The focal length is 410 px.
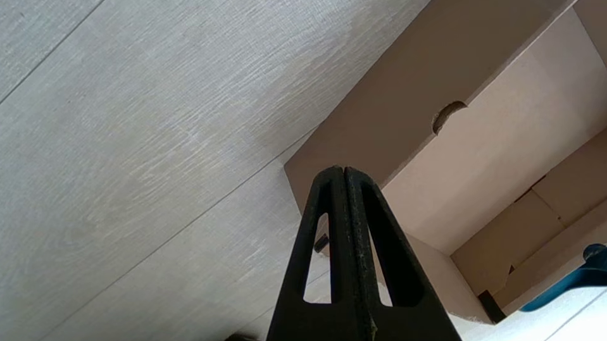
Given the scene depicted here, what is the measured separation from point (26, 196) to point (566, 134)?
1.840ft

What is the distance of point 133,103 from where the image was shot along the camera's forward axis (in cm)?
33.9

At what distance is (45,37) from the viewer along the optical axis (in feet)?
0.97

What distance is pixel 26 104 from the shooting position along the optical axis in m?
0.32

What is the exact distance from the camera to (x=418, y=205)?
48.4 centimetres

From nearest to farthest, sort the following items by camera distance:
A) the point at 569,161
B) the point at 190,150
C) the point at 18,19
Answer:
1. the point at 18,19
2. the point at 190,150
3. the point at 569,161

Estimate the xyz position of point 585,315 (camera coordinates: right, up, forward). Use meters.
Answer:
(0.576, -0.297, 0.818)

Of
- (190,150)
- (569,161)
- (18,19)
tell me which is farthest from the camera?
(569,161)

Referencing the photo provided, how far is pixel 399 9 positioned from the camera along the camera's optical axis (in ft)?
1.14

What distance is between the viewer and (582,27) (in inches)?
15.73

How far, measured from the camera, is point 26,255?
1.305 ft

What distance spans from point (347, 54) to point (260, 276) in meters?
0.28

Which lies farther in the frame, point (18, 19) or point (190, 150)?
point (190, 150)

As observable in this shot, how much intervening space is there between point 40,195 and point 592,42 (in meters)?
0.54

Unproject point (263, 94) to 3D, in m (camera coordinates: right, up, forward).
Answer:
(-0.035, 0.065, 0.363)

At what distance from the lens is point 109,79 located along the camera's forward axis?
324mm

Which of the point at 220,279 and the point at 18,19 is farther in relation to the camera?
the point at 220,279

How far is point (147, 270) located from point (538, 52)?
456 mm

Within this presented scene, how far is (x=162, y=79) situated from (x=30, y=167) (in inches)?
5.41

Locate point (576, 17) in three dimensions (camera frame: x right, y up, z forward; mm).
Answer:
(254, 142, 391)

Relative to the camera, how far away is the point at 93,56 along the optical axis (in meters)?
0.31

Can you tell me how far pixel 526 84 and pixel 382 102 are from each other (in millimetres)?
183

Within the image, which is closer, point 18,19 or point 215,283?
point 18,19
